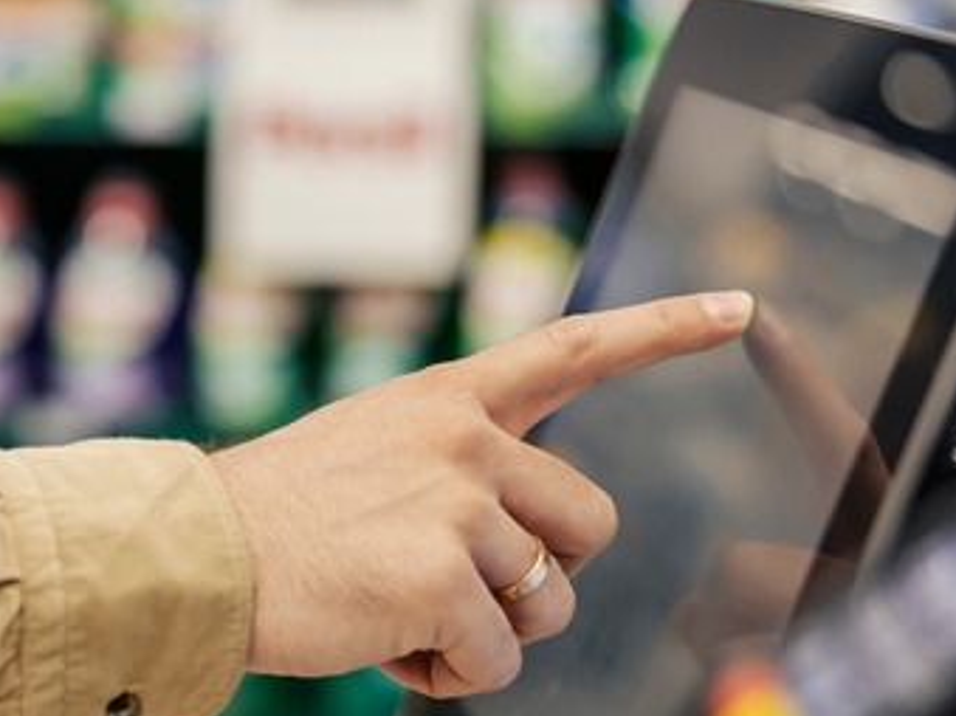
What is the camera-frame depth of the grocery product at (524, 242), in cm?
405.1
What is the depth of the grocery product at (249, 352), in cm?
402.0
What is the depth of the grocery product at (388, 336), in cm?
404.7
